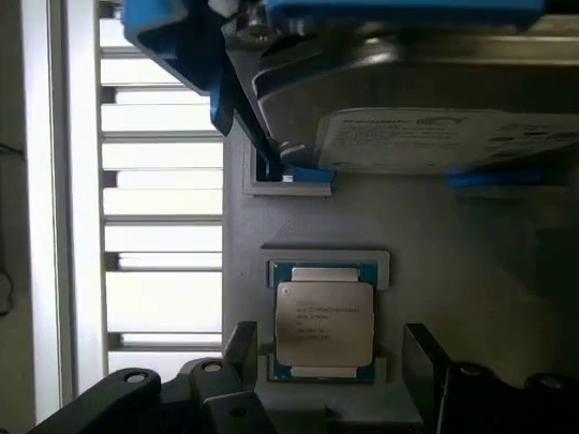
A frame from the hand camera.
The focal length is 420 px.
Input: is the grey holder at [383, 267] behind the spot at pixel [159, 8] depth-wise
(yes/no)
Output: Yes
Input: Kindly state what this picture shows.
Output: The picture shows a close view of a computer processor in a gray holder, with black gripper fingers below and a hard drive above.
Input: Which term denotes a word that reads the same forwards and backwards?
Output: A palindrome
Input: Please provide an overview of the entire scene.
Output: A computer processor rests in a gray holder on a gray surface, between the two black fingers of a gripper. Above it, a metallic hard drive with a white label is positioned near some blue parts. On the left, a metal frame stands beside a bright area crossed by dark horizontal bars.
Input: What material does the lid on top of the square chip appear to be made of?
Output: The lid appears to be made of metal.
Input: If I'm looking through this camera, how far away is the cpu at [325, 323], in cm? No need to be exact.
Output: Approx. 18 cm
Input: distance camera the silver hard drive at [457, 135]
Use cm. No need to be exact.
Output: Approx. 9 cm
